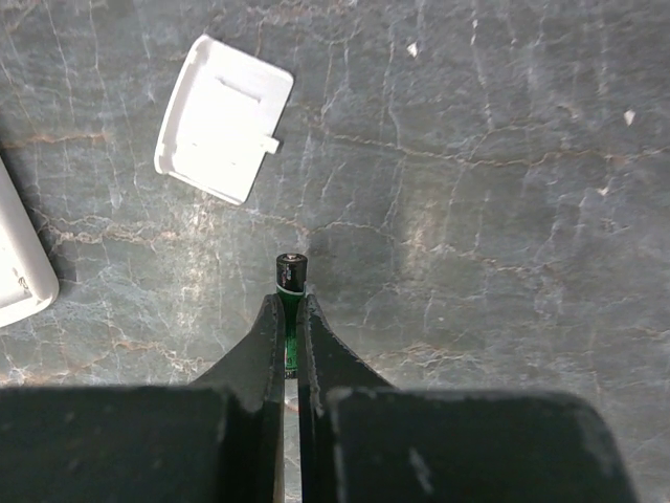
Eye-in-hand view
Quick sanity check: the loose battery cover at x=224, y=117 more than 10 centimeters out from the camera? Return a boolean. true
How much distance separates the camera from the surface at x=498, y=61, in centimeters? 15.0 centimeters
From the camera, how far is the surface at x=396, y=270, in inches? 6.6 inches
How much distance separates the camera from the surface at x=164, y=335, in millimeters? 178 millimeters
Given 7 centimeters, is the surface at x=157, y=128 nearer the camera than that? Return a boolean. false
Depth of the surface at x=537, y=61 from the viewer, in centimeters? 14.9 centimeters
